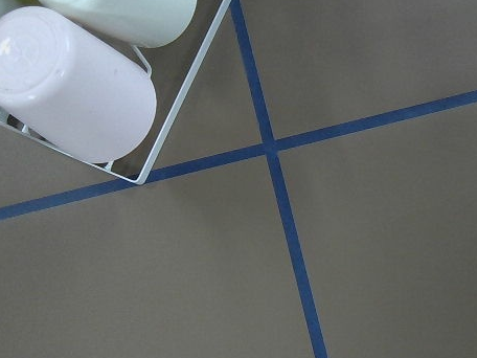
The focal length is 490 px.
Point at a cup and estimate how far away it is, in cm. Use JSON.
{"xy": [50, 72], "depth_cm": 25.1}
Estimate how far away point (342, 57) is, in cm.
41.6
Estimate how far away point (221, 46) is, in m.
0.420
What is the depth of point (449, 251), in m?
0.397
